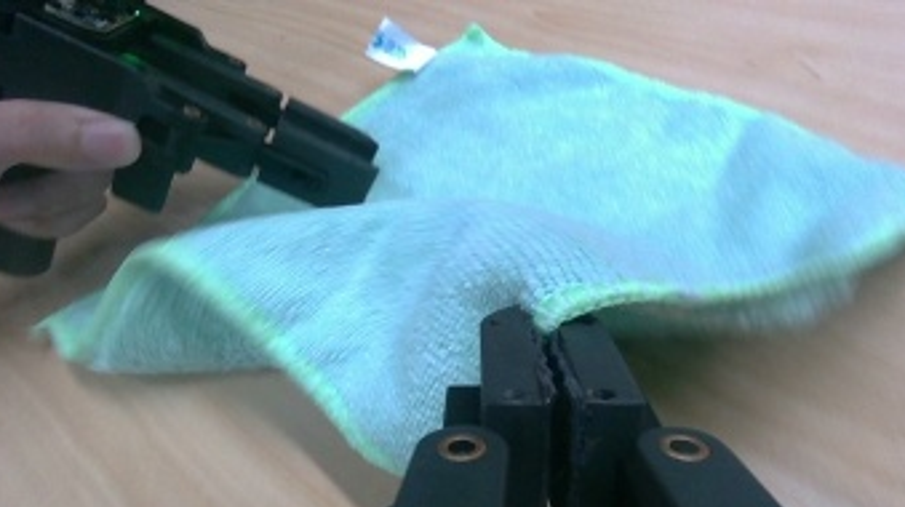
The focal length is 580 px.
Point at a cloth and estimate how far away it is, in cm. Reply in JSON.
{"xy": [593, 190], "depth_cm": 22.1}
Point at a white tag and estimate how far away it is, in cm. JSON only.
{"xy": [396, 49], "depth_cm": 29.1}
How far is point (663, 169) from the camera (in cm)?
22.0
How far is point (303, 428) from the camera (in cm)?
18.4
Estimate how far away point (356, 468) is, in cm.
17.1
